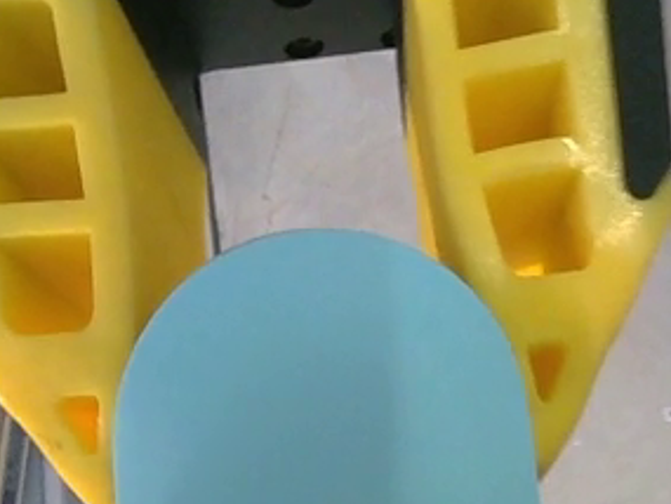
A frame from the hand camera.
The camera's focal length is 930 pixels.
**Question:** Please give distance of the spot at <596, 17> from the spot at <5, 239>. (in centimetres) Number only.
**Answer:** 6.4

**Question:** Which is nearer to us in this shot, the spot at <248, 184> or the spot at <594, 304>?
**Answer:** spot at <594, 304>

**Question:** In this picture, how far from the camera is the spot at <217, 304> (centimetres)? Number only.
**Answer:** 8.6

